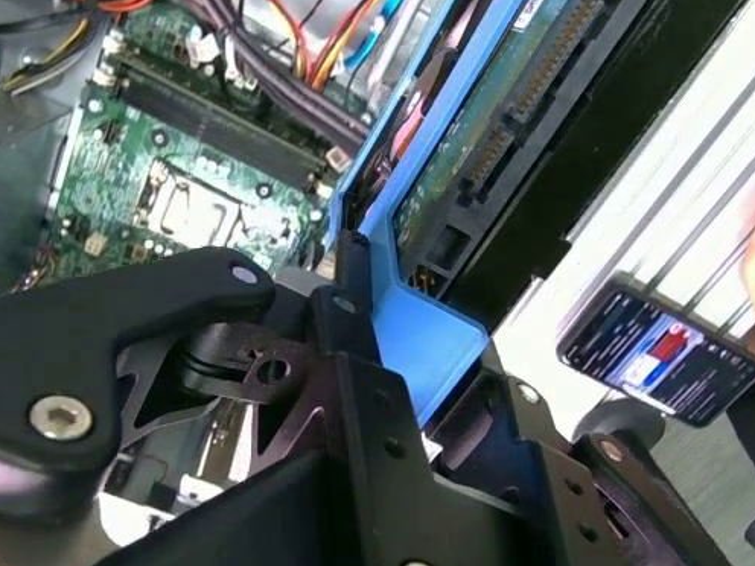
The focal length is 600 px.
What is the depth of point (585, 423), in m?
0.53
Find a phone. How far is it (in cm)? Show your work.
Location: (629, 341)
Opposite edges: (638, 399), (683, 316)
Span in the image = √((683 − 638)² + (399 − 316)²) = 94 px
Physical span ≈ 8.0 cm
Distance from the camera = focal length × physical span ÷ span in the image = 600 × 8.0 ÷ 94 = 51.1 cm
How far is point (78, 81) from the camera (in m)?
0.39
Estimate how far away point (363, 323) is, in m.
0.12
